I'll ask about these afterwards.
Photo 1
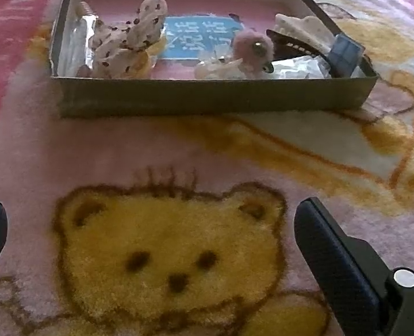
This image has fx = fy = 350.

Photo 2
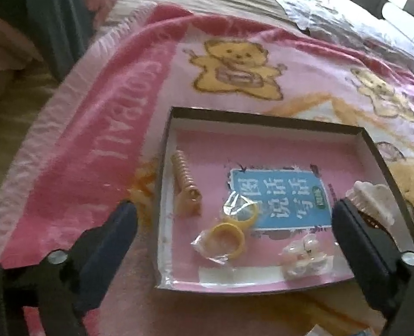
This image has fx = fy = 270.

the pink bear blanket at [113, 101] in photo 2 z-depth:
14.6 inches.
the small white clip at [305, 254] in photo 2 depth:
9.3 inches.
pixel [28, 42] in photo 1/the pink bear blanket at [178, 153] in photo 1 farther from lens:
Pixel [28, 42] in photo 1.
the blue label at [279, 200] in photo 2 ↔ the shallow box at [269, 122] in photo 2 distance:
4.5 inches.
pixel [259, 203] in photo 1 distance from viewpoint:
9.7 inches.
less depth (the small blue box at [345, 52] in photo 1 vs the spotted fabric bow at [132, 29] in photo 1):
The spotted fabric bow.
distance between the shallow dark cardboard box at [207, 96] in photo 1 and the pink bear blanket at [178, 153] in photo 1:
2.0 inches.
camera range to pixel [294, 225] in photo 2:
11.3 inches.
